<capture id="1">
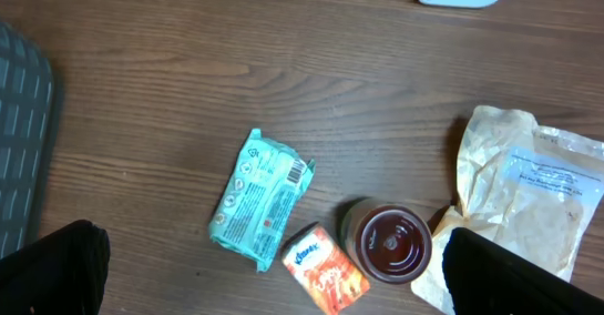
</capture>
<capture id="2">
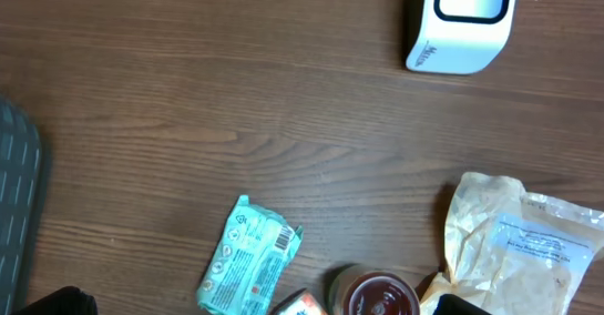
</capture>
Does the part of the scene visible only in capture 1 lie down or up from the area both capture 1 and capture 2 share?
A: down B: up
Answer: A: down
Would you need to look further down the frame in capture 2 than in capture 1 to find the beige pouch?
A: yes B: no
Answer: A: yes
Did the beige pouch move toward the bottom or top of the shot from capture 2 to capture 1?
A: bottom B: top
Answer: B: top
